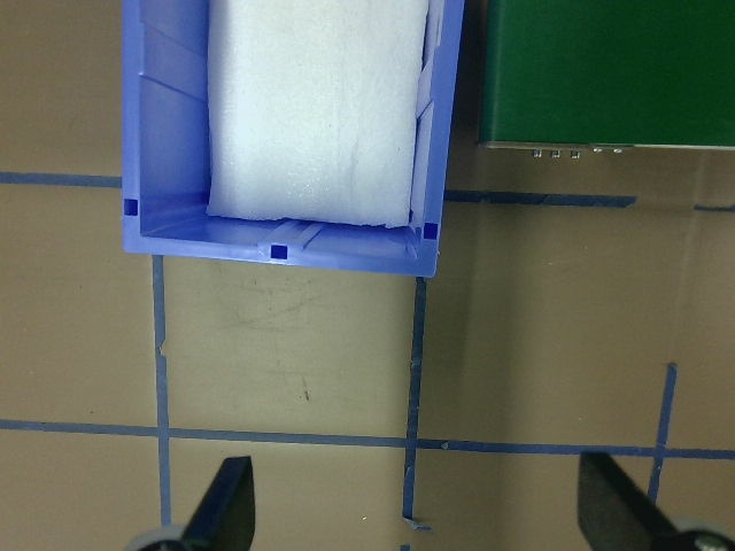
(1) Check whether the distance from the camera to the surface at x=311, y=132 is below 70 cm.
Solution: yes
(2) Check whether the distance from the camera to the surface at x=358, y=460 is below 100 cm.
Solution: yes
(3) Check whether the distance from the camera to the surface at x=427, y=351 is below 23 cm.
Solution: no
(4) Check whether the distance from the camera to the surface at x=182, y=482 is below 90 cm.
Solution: yes
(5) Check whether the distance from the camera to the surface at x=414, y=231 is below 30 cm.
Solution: no
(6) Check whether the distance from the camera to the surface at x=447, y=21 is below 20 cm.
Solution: no
